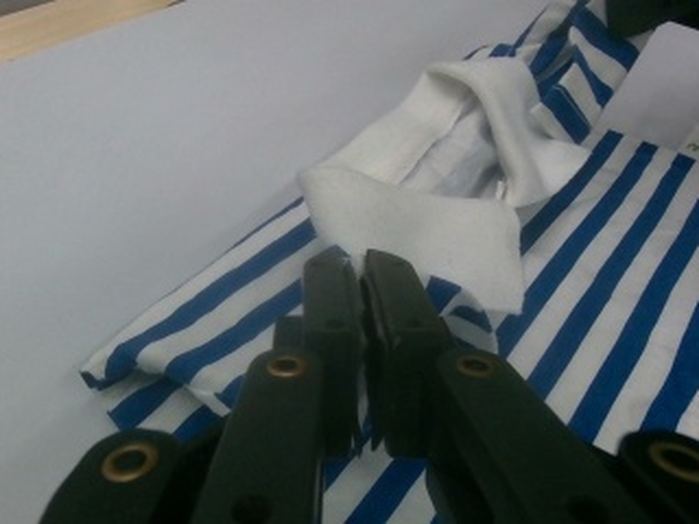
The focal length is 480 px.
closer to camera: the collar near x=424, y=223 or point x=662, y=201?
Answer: The collar near x=424, y=223.
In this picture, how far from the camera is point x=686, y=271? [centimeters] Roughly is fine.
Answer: About 22 cm.
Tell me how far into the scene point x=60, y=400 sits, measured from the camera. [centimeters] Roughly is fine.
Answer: About 15 cm.
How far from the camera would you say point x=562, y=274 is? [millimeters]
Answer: About 211 mm.
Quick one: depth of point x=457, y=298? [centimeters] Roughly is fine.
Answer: About 13 cm.
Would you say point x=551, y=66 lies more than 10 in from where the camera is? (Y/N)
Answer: N.
